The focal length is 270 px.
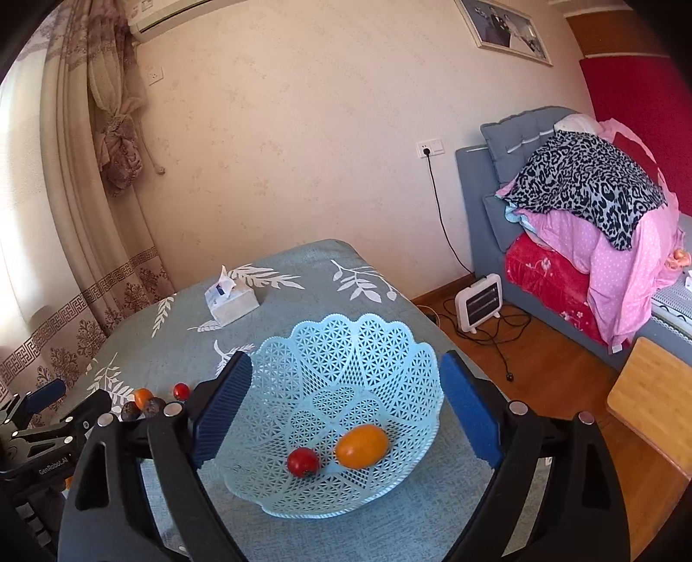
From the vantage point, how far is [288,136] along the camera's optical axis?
1105mm

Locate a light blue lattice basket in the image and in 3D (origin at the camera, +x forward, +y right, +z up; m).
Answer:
(368,322), at (0.278, 0.027, -0.041)

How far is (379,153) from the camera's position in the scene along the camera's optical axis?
4.054 feet

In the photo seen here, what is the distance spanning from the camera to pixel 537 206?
98.8 centimetres

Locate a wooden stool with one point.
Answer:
[652,397]

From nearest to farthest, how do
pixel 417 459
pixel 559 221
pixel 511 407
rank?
pixel 511 407 → pixel 417 459 → pixel 559 221

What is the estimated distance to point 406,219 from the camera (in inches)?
54.82

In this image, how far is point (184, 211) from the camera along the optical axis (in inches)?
43.02

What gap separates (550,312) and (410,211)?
0.924 meters

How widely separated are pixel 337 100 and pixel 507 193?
99.6cm

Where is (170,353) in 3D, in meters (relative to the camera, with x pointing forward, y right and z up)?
(0.432, -0.340, -0.138)

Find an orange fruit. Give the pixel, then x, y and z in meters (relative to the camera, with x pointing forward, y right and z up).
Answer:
(362, 445), at (0.177, 0.015, -0.124)

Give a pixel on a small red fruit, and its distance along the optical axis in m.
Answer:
(303, 461), 0.182 m

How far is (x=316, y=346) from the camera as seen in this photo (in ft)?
0.979

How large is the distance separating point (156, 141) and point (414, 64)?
56.42 inches

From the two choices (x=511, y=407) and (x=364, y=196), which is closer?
(x=511, y=407)

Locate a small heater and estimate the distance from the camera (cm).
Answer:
(479, 308), 124.3 cm

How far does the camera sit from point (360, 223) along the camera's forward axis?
1.337 m

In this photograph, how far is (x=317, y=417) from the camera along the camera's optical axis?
0.244m

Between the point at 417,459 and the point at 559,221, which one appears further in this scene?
the point at 559,221

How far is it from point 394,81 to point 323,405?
59.26 inches

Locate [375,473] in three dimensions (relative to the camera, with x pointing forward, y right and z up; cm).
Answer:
(16.9, 2.6, -14.8)
